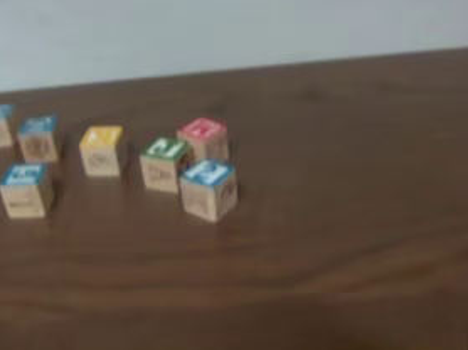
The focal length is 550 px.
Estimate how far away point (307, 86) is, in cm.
55.8
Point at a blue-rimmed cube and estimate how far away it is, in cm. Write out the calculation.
Position in the image: (27, 197)
Edges: (0, 190), (53, 190)
Apparent size = 53 − 0 = 53 px
Real size ≈ 3.8 cm
Depth = focal length × real size / apparent size = 550 × 3.8 / 53 = 39.4 cm
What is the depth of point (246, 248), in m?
0.359
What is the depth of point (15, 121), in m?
0.523
